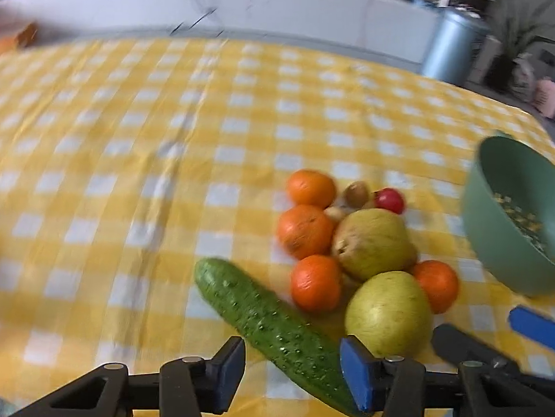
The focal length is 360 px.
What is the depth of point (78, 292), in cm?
25.0
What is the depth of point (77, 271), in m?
0.260
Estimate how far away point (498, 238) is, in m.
0.287
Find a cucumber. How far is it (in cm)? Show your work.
Location: (304, 353)
Edge pixels: (267, 358), (301, 316)
Span in the image = sqrt((301 - 267)**2 + (358 - 316)**2) = 54 px
Real span ~ 3.6 cm
Distance = focal length * real span / span in the image = 360 * 3.6 / 54 = 24.0 cm
